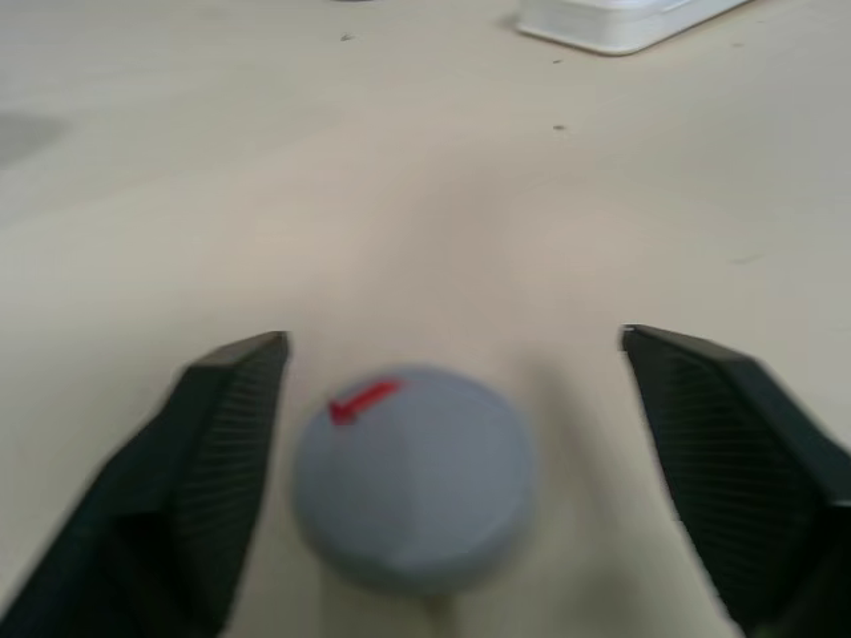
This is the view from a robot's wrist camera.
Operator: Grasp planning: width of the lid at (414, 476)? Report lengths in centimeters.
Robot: 4.4
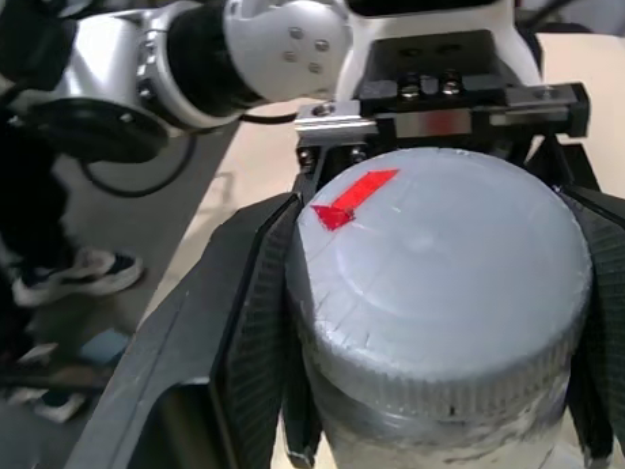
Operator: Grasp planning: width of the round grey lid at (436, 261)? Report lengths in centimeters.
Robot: 4.2
